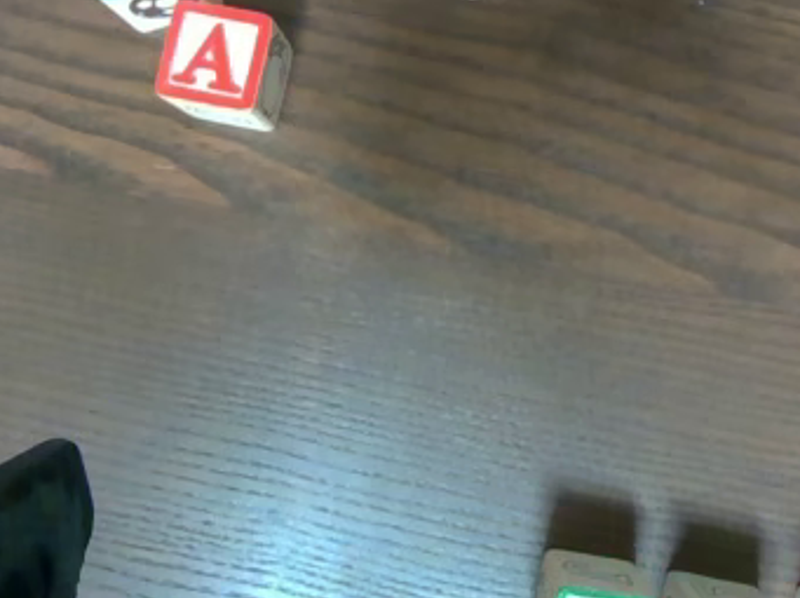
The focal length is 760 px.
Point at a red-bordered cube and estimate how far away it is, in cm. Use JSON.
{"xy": [224, 64], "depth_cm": 22.3}
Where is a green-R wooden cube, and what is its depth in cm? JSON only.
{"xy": [594, 594], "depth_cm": 21.2}
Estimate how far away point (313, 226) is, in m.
0.25
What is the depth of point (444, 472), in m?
0.24
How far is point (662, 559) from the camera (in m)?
0.24
